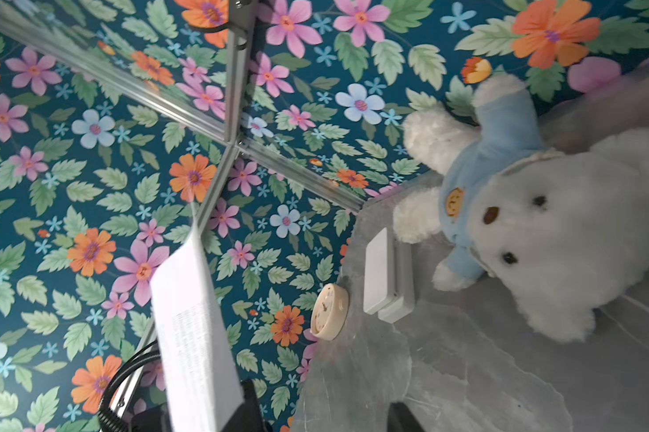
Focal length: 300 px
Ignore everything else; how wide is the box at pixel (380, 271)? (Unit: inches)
3.2in

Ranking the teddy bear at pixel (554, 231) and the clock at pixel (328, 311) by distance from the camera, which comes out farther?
The clock

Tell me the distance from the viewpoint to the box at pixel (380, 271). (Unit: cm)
49.9cm

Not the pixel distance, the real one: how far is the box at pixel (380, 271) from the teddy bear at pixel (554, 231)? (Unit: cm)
29.5cm

